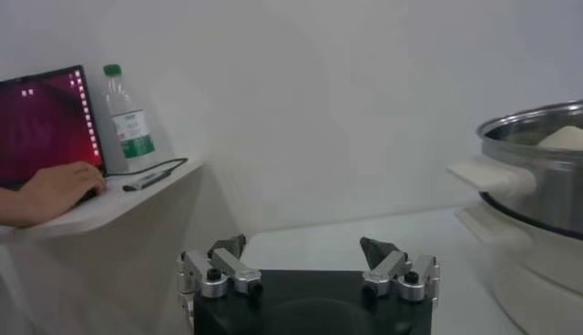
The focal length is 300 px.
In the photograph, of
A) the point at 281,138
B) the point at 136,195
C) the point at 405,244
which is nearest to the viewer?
the point at 136,195

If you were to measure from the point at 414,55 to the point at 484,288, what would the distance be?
1.415ft

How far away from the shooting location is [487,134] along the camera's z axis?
14.48 inches

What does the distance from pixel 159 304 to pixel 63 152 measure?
1.599 feet

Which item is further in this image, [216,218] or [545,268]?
[216,218]

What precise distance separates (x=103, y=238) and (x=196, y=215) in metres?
0.30

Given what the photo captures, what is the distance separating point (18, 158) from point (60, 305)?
0.49m

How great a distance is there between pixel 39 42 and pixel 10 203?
1.681 feet

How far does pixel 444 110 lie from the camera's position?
2.000 feet

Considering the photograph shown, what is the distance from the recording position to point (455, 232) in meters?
0.56

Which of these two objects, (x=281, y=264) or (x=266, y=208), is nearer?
(x=281, y=264)

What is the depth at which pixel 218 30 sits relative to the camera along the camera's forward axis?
0.64 metres

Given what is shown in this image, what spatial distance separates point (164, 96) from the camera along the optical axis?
2.290 ft

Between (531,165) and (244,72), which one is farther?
(244,72)

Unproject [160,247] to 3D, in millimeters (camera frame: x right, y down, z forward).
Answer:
(-359, 213, 810)

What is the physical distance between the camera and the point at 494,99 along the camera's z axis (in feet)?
1.94

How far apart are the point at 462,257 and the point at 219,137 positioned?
0.54 meters

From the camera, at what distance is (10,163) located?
0.74m

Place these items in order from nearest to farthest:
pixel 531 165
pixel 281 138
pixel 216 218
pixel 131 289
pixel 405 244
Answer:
pixel 531 165 < pixel 405 244 < pixel 281 138 < pixel 216 218 < pixel 131 289

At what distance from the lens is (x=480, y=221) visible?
32.9 centimetres

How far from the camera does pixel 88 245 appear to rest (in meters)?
0.85

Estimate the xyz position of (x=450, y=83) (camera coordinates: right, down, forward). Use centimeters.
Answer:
(31.5, -17.1, 59.6)

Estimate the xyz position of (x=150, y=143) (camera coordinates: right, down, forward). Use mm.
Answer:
(-324, -58, 680)
